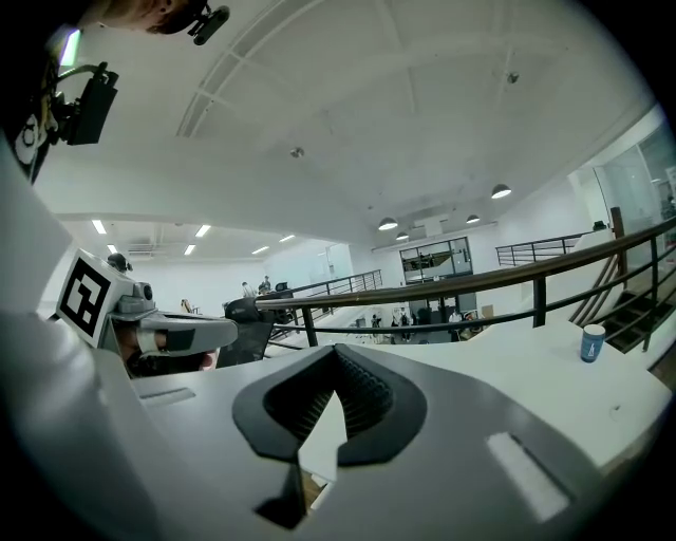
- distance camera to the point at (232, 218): 2.26 m
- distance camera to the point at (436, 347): 0.60 m
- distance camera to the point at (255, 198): 2.53 m
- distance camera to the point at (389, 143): 2.77 m
